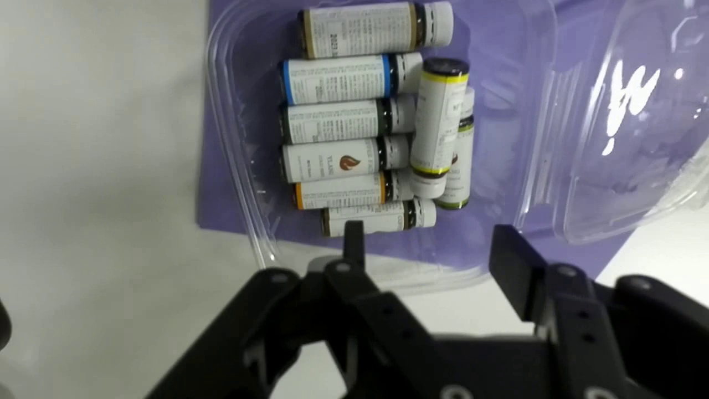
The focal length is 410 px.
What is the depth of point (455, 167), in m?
0.248
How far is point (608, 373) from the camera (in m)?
0.075
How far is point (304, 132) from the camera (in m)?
0.230
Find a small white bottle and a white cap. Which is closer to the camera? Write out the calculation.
Small white bottle: pixel (316, 161), depth ≈ 23.9 cm
White cap: pixel (410, 61), depth ≈ 21.7 cm
Compare the depths: 21.7 < 23.9
Answer: white cap
